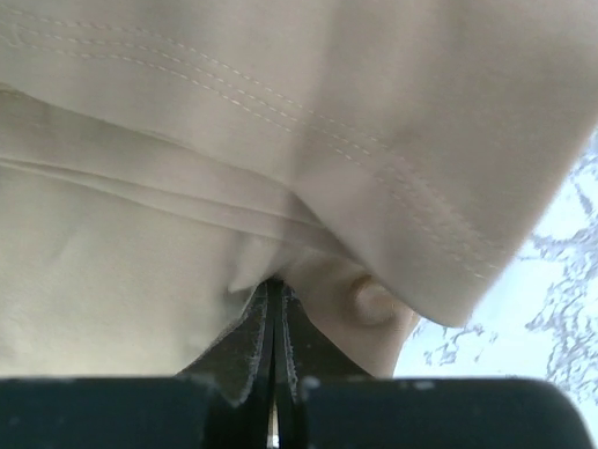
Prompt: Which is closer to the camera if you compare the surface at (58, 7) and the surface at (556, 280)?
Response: the surface at (58, 7)

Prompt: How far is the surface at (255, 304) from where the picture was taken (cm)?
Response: approximately 12.3 cm

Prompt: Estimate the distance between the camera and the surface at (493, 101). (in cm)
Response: approximately 10.1 cm

